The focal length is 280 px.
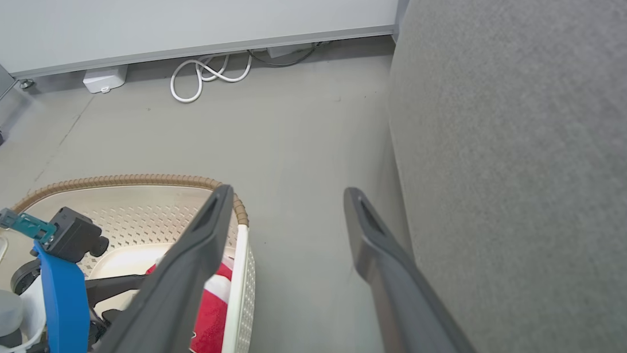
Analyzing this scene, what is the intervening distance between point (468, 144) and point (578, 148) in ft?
0.221

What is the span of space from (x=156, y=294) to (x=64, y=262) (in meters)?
0.199

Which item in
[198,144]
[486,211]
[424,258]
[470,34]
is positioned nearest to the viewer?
[486,211]

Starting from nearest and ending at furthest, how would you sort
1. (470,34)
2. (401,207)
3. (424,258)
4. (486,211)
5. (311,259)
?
(486,211) < (470,34) < (424,258) < (311,259) < (401,207)

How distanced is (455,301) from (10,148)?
0.884 metres

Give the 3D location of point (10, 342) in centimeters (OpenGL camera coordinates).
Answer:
(-20.9, -11.5, -16.4)

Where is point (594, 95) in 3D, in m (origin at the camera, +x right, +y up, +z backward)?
(0.108, 0.031, -0.111)

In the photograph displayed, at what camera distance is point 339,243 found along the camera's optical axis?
0.417 m

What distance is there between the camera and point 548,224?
0.390ft

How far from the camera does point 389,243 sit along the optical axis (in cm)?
7.8

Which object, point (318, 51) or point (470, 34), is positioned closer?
point (470, 34)

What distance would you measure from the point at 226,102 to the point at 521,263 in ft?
1.947

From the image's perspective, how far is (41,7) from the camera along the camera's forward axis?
1.636ft

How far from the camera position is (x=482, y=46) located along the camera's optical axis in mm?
174

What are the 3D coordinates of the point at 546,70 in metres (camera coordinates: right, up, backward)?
(0.105, 0.048, -0.131)

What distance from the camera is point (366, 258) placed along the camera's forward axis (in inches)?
3.12

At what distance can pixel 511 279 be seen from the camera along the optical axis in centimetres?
13.6

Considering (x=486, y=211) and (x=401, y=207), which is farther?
(x=401, y=207)

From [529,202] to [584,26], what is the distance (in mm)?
78

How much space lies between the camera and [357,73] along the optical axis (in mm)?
638

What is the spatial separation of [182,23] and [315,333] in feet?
2.026

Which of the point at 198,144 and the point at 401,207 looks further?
the point at 198,144

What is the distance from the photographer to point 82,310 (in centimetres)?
18.0
